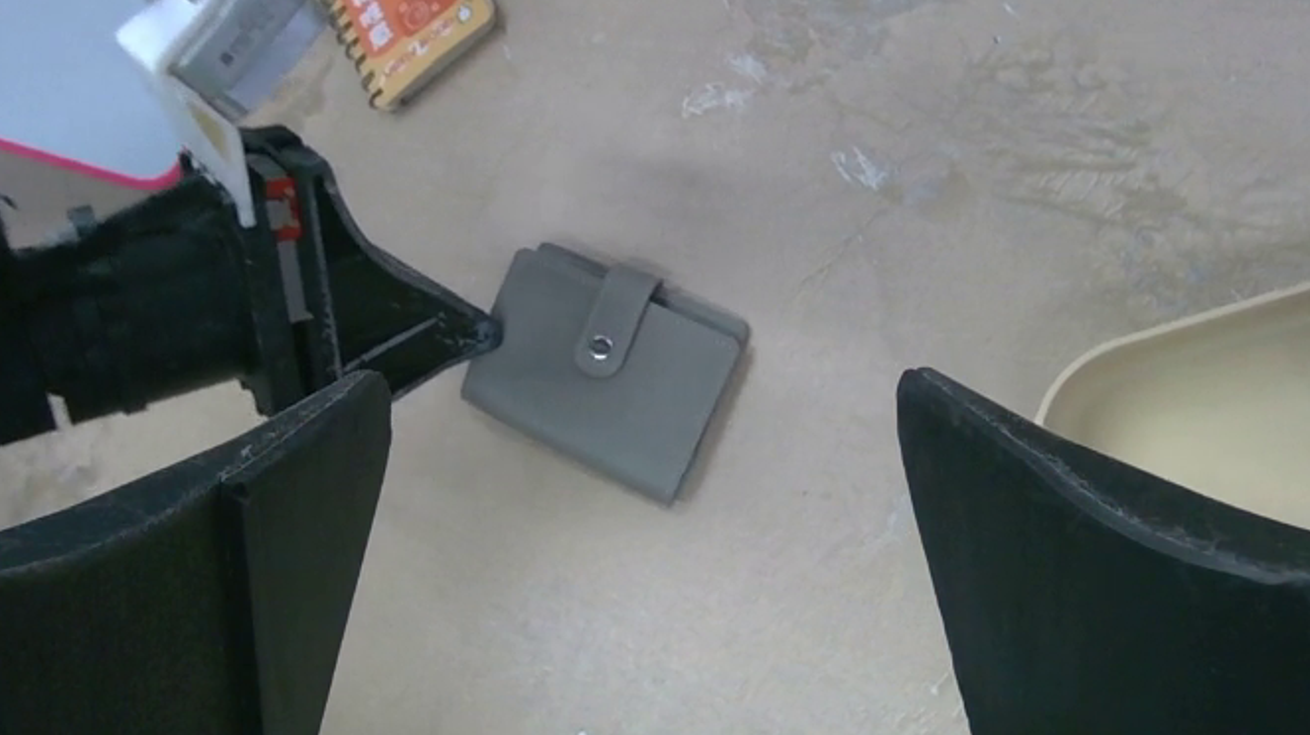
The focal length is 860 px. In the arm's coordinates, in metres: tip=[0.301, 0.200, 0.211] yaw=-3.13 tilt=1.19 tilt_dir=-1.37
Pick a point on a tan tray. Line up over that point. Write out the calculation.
Tan tray: at (1241, 402)
Spot straight below the gripper: (862, 458)
Offset right in the image ≈ 0.126 m
Offset up in the image ≈ 0.015 m
Image right, in the arm's axes = (cos(yaw), sin(yaw)) = (cos(-3.13), sin(-3.13)) = (-1.000, -0.012)
Image up, in the arm's axes = (-sin(yaw), cos(yaw)) = (0.012, -1.000)
Move = offset right × image right + offset up × image up = 0.126 × (-1.000, -0.012) + 0.015 × (0.012, -1.000) = (-0.126, -0.017) m
Target = tip + move = (0.301, 0.200) + (-0.126, -0.017) = (0.175, 0.183) m
Length of the move = √((-0.126)² + (-0.017)²) = 0.127 m
Lined up before the move (within 0.02 m)? 0.127 ≥ 0.02, so no
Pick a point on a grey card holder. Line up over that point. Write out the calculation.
Grey card holder: at (601, 378)
Spot straight below the gripper: (862, 458)
Offset right in the image ≈ -0.106 m
Offset up in the image ≈ 0.035 m
Image right, in the arm's axes = (cos(yaw), sin(yaw)) = (cos(-3.13), sin(-3.13)) = (-1.000, -0.012)
Image up, in the arm's axes = (-sin(yaw), cos(yaw)) = (0.012, -1.000)
Move = offset right × image right + offset up × image up = -0.106 × (-1.000, -0.012) + 0.035 × (0.012, -1.000) = (0.106, -0.034) m
Target = tip + move = (0.301, 0.200) + (0.106, -0.034) = (0.407, 0.166) m
Length of the move = √(0.106² + (-0.034)²) = 0.111 m
Lined up before the move (within 0.02 m)? 0.111 ≥ 0.02, so no
